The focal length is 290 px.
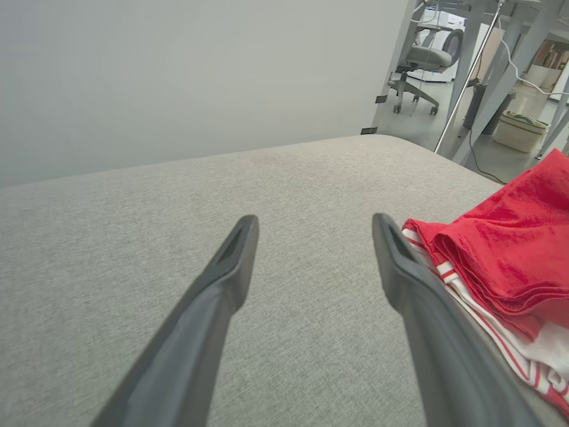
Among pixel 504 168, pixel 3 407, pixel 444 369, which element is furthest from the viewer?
pixel 504 168

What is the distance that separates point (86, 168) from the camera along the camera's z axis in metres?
0.545

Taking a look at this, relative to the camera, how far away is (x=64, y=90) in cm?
46.4

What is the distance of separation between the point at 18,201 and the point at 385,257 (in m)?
0.355

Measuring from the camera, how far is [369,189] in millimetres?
376

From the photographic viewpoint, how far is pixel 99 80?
478 millimetres

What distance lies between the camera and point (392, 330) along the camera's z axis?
0.214m

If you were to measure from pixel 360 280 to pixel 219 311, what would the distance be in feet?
0.637

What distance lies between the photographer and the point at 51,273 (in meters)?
0.218

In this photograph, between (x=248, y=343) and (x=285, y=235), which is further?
(x=285, y=235)

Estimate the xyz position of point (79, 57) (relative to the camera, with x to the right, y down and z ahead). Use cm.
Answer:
(-31.8, -24.2, 44.9)

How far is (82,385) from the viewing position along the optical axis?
16.3cm

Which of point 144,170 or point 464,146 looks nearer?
point 144,170

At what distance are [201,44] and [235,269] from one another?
1.813 ft

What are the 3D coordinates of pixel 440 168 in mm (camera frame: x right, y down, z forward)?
(273, -79, 484)

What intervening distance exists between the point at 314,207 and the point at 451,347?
0.877ft

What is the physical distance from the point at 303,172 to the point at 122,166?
1.255ft

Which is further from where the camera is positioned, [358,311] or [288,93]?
[288,93]

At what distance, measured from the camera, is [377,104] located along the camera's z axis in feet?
2.625

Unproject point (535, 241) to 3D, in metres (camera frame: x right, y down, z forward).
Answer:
(0.255, 0.028, 0.271)

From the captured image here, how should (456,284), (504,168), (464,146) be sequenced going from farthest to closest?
(504,168)
(464,146)
(456,284)

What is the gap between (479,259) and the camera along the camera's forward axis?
0.260 m

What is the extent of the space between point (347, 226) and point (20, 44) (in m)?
0.524
